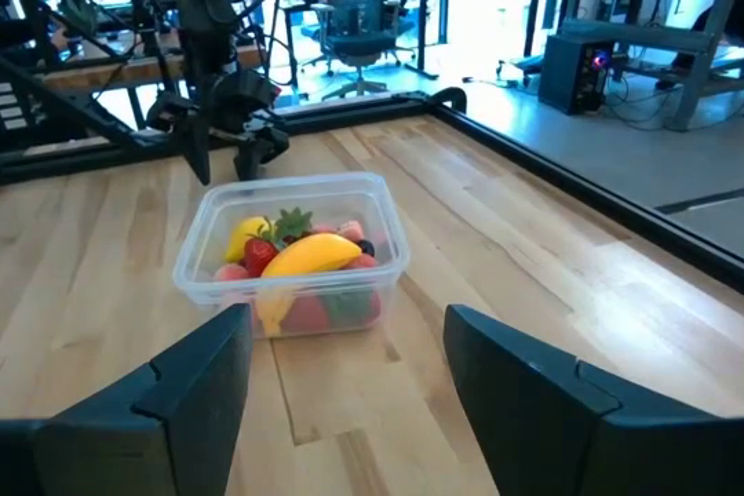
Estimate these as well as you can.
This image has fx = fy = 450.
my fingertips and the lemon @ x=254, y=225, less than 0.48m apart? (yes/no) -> yes
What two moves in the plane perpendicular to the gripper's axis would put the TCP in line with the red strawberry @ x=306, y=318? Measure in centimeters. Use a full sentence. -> The in-plane displacement from the gripper axis to the red strawberry @ x=306, y=318 amounts to 1.9cm left and 10.7cm down.
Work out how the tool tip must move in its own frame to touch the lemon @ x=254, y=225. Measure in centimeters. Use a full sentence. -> In the end effector's own frame, reaching the lemon @ x=254, y=225 takes a move of 7.0cm left, 6.9cm down and 30.1cm forward.
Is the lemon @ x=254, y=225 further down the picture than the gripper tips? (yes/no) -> No.
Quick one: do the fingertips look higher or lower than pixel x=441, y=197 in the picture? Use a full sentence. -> In the picture, the fingertips appear lower than pixel x=441, y=197.
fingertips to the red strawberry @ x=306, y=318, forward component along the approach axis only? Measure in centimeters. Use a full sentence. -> In the gripper's forward direction, the gap from the tips to the red strawberry @ x=306, y=318 measures 19.3cm.
